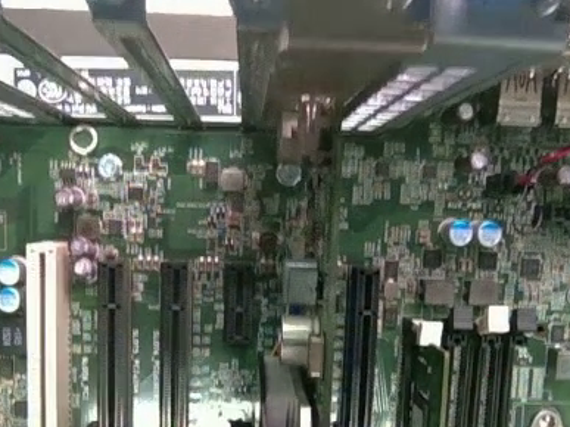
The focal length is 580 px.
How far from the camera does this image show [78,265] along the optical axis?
18.0 centimetres

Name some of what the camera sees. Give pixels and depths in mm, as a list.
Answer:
- green motherboard [184, 211]: 190 mm
- metal slot covers [289, 64]: 97 mm

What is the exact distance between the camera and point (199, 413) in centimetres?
19.0

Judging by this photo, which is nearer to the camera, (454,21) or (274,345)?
(454,21)

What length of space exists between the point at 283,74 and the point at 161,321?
11.2 centimetres

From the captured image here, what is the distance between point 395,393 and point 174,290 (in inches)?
3.25

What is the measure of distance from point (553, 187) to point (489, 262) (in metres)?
0.03

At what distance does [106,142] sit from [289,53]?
115 mm

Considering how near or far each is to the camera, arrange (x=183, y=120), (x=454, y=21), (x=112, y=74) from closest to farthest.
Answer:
(x=454, y=21), (x=112, y=74), (x=183, y=120)

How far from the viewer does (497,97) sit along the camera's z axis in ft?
0.60

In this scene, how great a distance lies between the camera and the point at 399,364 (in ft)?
0.64

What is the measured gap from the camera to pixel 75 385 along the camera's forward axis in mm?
186

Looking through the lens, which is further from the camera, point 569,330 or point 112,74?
point 569,330

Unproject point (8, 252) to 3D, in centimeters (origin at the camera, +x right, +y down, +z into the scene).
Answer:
(-9.1, 1.3, 18.6)

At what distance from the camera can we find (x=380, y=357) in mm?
194

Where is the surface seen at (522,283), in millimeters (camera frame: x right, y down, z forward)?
(80, 24, 198)

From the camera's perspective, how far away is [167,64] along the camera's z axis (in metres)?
0.11

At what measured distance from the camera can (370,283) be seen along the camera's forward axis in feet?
0.62
